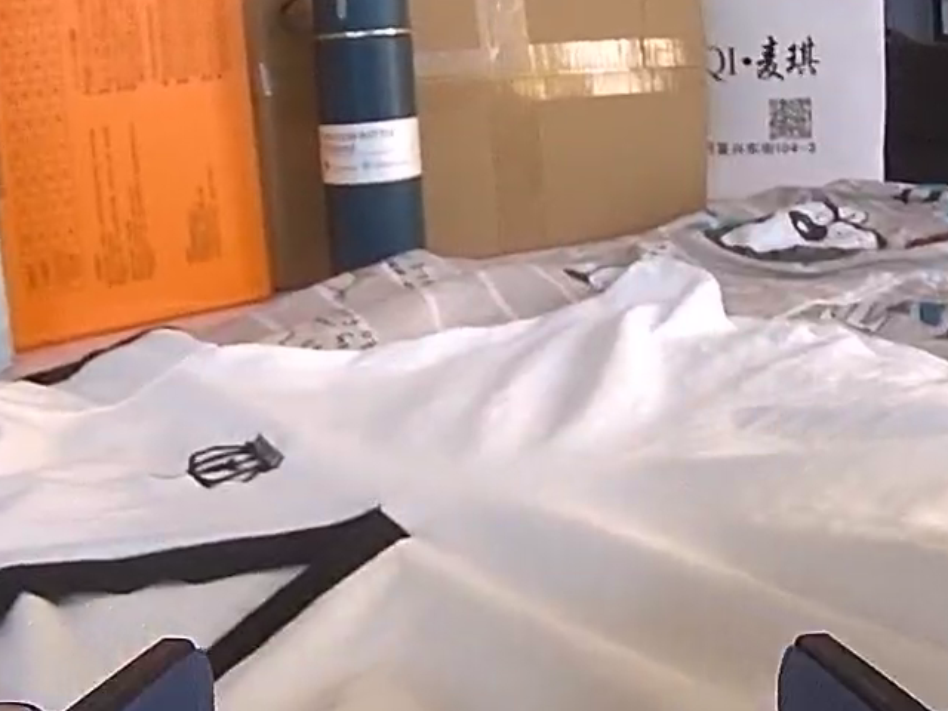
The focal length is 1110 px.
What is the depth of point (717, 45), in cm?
100.1
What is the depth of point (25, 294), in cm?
64.6
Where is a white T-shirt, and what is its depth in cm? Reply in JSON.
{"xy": [498, 464], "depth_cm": 36.2}
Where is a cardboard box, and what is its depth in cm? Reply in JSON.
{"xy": [542, 64], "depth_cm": 83.9}
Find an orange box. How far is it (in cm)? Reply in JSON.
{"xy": [120, 108], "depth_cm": 66.0}
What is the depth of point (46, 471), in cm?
35.6
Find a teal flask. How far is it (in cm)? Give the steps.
Location: (365, 108)
Opposite edges: (317, 118), (417, 110)
Apparent span = √((417 − 317)² + (118 − 110)²) = 100 px
Real span ≈ 6.5 cm
Depth = focal length × real span / apparent span = 1110 × 6.5 / 100 = 72.2 cm
